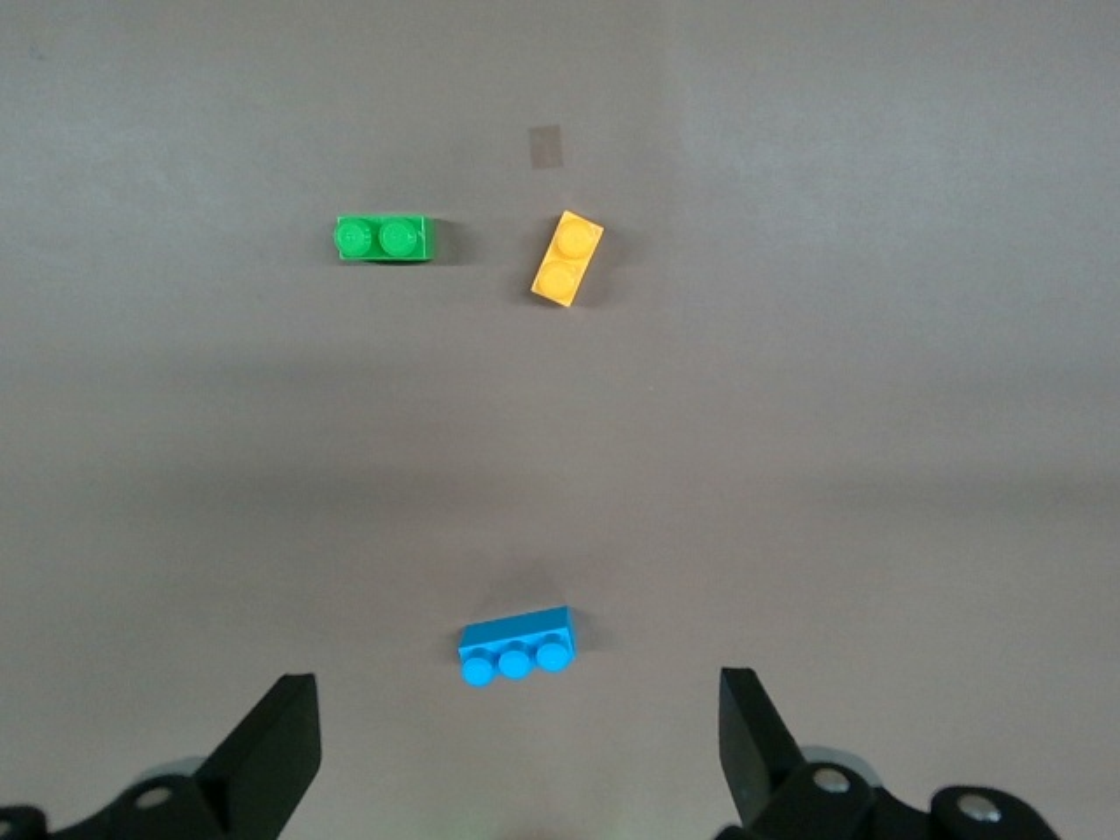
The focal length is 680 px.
If this photo were printed across a two-page spread, which page would the green brick located at 363,237 be on, left or right? Format: JSON
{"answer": "left"}

With y measured upward from the image's bottom edge, which of the green brick located at 363,237 or the block located at 515,646 comes first when sorting by y descending? Format: JSON
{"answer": "the green brick"}

